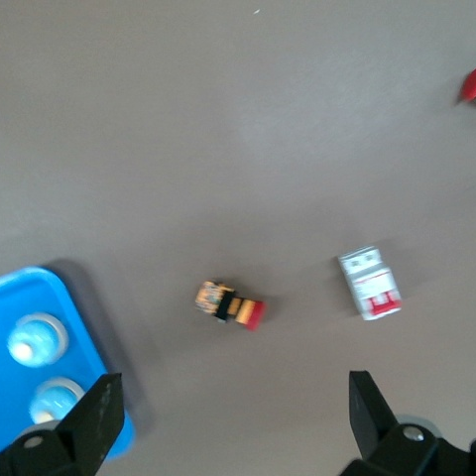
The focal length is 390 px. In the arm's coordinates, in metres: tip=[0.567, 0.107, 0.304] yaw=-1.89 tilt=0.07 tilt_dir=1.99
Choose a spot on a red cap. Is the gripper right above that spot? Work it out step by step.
Red cap: pixel (475, 83)
Spot straight below the gripper: (262, 247)
Error right in the picture ≈ 0.228 m
Error up in the picture ≈ 0.182 m
Picture right, in the arm's axes = (cos(yaw), sin(yaw)) = (cos(-1.89), sin(-1.89)) = (-0.314, -0.949)
Picture up, in the arm's axes = (-sin(yaw), cos(yaw)) = (0.949, -0.314)
Move = error right · picture right + error up · picture up = 0.228 · (-0.314, -0.949) + 0.182 · (0.949, -0.314) = (0.101, -0.274) m
Target = tip + move = (0.567, 0.107) + (0.101, -0.274) = (0.668, -0.167) m
Distance to move = √(0.101² + (-0.274)²) = 0.292 m
Lined up (within 0.02 m)? 0.292 ≥ 0.02, so no
